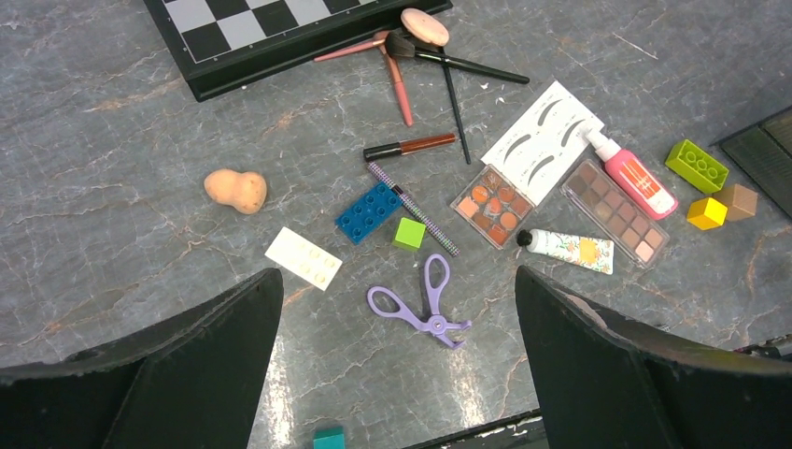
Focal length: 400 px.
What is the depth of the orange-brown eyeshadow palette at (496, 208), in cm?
42.5
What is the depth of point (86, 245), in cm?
35.6
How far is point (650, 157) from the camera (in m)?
0.487
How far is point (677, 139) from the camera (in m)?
0.501
